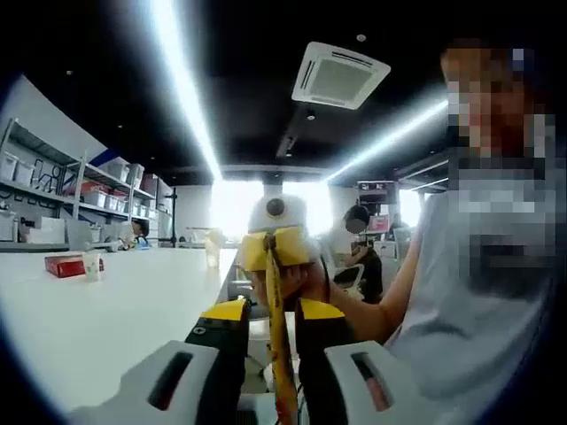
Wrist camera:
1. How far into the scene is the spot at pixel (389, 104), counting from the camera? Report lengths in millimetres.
2146 millimetres, roughly.
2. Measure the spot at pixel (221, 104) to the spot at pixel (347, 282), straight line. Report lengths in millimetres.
About 2823 millimetres apart.
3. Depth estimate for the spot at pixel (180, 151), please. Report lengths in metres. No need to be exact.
About 3.54 metres.
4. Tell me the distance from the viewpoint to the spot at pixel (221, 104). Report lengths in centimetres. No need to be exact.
It's roughly 233 centimetres from the lens.
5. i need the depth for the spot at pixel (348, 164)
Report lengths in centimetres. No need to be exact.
Depth: 418 centimetres.
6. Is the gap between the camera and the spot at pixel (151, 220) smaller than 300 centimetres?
no
